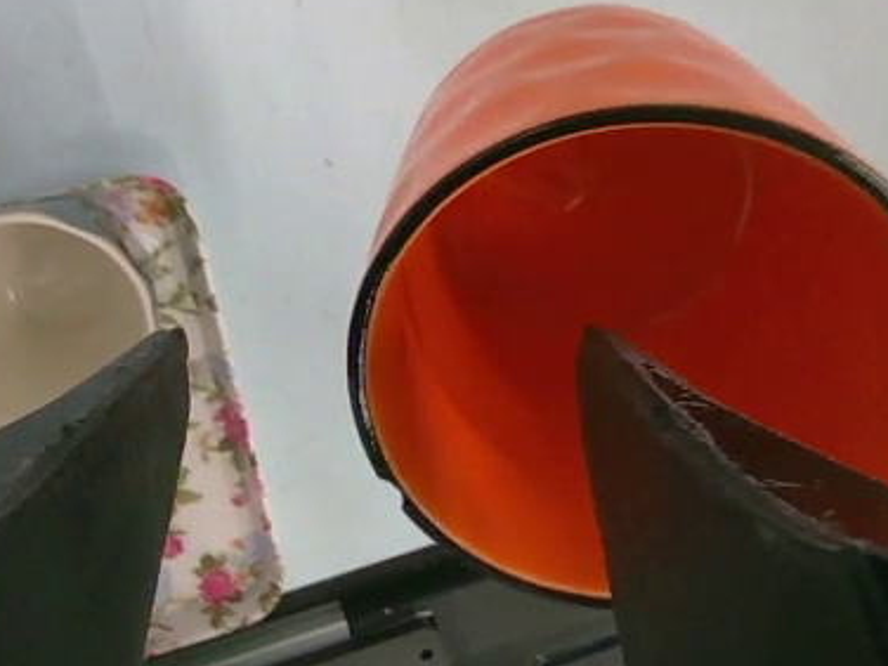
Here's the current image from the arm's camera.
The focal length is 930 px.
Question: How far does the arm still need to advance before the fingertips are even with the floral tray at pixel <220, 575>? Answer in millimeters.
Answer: Estimated 72 millimeters.

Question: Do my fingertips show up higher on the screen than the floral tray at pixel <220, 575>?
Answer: Yes.

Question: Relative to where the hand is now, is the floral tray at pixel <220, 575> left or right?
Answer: My answer: left.

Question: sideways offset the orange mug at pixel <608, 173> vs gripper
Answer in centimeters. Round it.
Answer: Best guess: 5 centimeters to the right.

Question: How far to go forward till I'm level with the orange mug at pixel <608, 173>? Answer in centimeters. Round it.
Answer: Close to 6 centimeters.

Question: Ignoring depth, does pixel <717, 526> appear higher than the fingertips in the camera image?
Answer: No.

